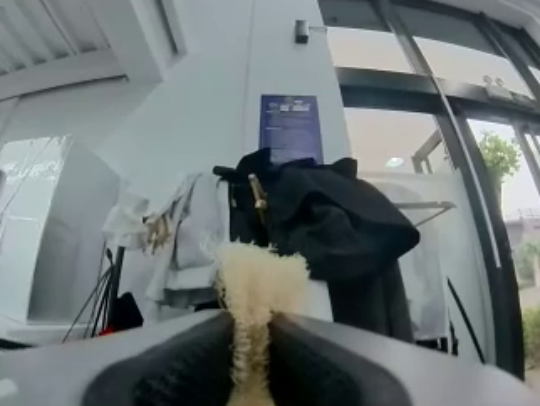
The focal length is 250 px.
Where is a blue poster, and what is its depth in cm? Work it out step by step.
Pixel: (289, 121)
Opposite edges: (260, 130), (319, 130)
Span in pixels = 319 - 260 = 59 px
Physical span: about 29.3 cm
Depth = focal length * physical span / span in pixels = 250 * 29.3 / 59 = 124.2 cm
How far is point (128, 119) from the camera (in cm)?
132.8
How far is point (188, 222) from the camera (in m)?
0.70
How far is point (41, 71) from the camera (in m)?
1.49
